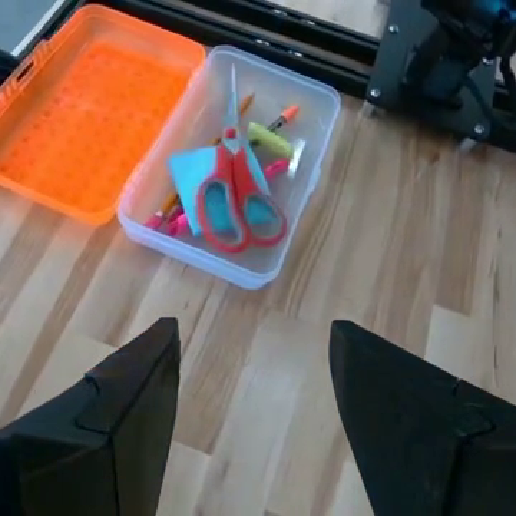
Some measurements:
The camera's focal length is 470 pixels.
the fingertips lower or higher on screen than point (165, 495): higher
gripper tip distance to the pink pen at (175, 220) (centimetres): 28.7
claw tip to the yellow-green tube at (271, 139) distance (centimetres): 34.8
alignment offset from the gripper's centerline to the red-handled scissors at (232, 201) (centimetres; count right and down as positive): -0.2, 2.6
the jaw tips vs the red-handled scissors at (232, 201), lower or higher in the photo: lower
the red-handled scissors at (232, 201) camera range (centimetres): 37.4
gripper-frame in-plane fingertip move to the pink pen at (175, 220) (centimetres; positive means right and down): -4.9, 4.4
